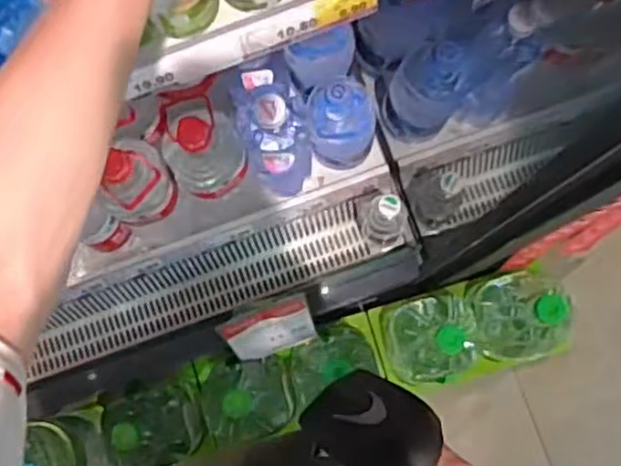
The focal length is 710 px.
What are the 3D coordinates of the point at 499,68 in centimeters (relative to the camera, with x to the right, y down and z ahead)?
(24.5, -20.8, 94.9)

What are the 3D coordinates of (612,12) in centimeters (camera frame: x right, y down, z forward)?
(38.3, -27.5, 93.9)

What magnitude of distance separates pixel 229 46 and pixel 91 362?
650 mm

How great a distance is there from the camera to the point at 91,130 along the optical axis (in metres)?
0.342

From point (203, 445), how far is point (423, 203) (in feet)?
2.139

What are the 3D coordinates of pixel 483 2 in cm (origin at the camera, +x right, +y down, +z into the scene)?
(22.4, -29.5, 96.1)

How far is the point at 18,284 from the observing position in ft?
1.016

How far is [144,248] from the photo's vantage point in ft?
3.708

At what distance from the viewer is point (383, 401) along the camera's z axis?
1.539 ft

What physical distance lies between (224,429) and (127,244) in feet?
1.166

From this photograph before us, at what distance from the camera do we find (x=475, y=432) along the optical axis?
4.937 ft

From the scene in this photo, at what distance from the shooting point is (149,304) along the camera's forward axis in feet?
4.031

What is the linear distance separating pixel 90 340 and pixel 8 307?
36.42 inches

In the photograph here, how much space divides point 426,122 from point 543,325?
0.386 m

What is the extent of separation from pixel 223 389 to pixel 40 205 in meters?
0.913

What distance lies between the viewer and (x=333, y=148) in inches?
43.30

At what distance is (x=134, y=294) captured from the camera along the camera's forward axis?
1.214 meters

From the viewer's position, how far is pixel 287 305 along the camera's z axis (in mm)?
1101
